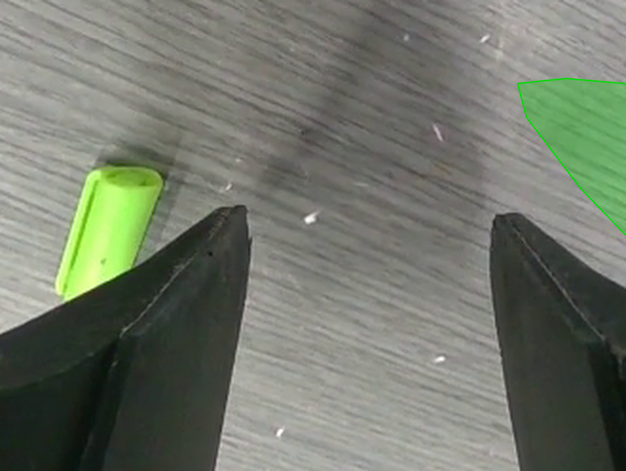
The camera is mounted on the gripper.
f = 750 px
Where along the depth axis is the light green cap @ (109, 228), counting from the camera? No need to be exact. Approximately 0.15 m.
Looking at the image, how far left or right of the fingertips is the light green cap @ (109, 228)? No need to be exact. Best guess: 0.05 m to the left.
